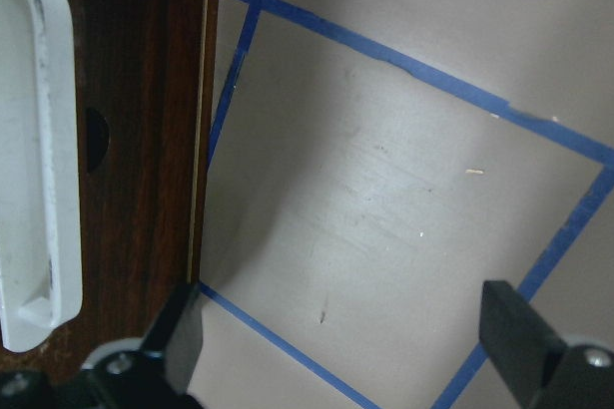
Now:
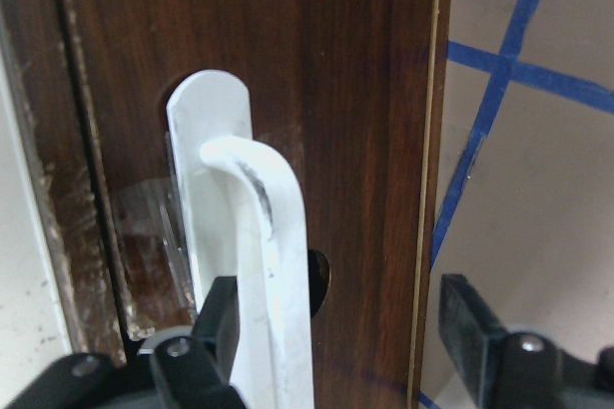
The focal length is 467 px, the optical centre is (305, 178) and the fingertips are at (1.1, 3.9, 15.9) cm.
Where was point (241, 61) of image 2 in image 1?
out of view
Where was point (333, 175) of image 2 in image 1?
[114, 50]
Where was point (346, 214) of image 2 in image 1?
[126, 88]
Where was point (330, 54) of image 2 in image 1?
out of view
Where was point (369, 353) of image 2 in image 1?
[148, 226]
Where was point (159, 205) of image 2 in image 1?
out of view
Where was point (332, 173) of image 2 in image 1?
[113, 48]
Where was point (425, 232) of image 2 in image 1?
[202, 133]
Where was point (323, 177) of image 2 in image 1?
[104, 48]
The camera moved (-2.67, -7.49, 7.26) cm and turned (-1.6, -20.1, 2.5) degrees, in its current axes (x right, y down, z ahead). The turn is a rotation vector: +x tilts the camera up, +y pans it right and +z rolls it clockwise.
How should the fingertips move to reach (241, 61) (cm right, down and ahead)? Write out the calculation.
In image 1: out of view, so can't triangulate
Depth by eye ≈ 15.3 cm
Right of the camera = (x - centre x) × depth / focal length = (241 - 305) × 15.3 / 467 = -2.1 cm
Down from the camera = (y - centre y) × depth / focal length = (61 - 178) × 15.3 / 467 = -3.8 cm
Offset = (right, down, depth) - fingertips = (-2.1, -3.8, 15.3) - (1.1, 3.9, 15.9) = (-3.2, -7.7, -0.6) cm
Would the fingertips close on that exact spot? no
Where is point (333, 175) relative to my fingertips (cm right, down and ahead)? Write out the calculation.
In image 1: (114, 50)
Lens distortion: small
Corrected for the turn = (114, 50) rotated by (1.6, 20.1, -2.5) degrees = (282, 51)
Disparity in y = 51 - 175 = -124 px
Pixels from centre = 51 - 178 = -127 px
Depth = (focal length × move down - pixels from centre × move ahead) / disparity = (467 × (-7.49) - (-127) × 7.26) / (-124) = (-3497.83 - (-922.02)) / (-124) = -2575.81 / (-124) = 20.8 cm
Right of the camera = (x - centre x) × depth / focal length = (333 - 305) × 20.8 / 467 = 1.2 cm
Down from the camera = (y - centre y) × depth / focal length = (175 - 178) × 20.8 / 467 = -0.1 cm
Offset = (right, down, depth) - fingertips = (1.2, -0.1, 20.8) - (1.1, 3.9, 15.9) = (0.1, -4.0, 4.9) cm
Would the fingertips close on that exact spot? no
